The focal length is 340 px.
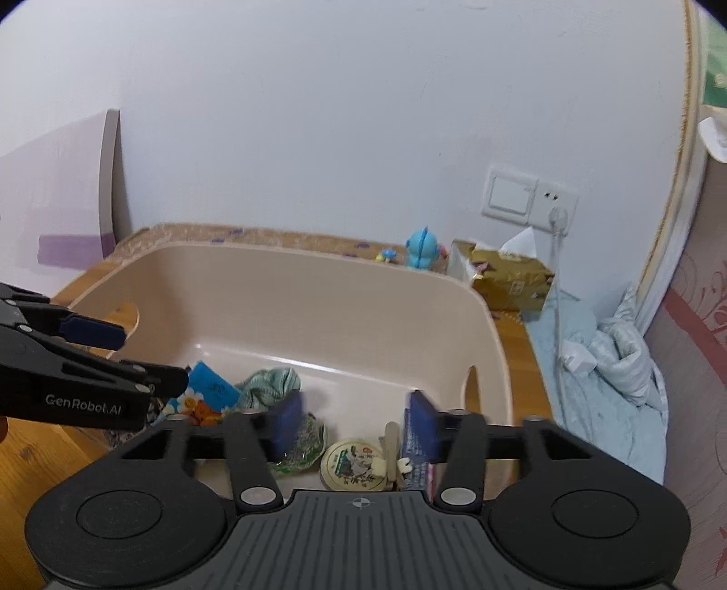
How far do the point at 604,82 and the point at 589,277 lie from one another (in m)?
0.39

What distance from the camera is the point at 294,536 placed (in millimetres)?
47

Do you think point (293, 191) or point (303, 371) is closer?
point (303, 371)

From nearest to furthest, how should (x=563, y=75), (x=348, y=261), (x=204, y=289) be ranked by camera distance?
(x=348, y=261), (x=204, y=289), (x=563, y=75)

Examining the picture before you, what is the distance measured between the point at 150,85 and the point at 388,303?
2.276 feet

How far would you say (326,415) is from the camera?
285 mm

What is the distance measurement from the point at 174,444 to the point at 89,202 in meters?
0.81

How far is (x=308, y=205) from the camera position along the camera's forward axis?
0.60 metres

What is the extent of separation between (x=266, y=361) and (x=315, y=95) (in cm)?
44.7

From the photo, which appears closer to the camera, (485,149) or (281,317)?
(281,317)

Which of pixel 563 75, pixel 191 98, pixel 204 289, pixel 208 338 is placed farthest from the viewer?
pixel 191 98

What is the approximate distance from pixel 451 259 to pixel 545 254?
0.22 metres

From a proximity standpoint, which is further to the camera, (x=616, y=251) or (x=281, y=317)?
(x=616, y=251)

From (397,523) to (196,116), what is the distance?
716 millimetres

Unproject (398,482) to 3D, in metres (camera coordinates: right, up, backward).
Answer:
(0.025, -0.110, -0.211)

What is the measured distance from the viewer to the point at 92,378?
0.10 meters

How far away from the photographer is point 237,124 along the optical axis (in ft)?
1.71

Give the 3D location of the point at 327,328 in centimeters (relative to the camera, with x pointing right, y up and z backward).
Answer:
(-3.1, -0.8, -30.5)

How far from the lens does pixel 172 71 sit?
18.12 inches

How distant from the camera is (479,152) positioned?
0.49 m

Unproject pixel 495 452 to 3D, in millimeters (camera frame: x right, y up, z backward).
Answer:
(36, -36, -83)

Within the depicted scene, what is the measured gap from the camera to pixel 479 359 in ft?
0.72

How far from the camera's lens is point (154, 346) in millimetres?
290
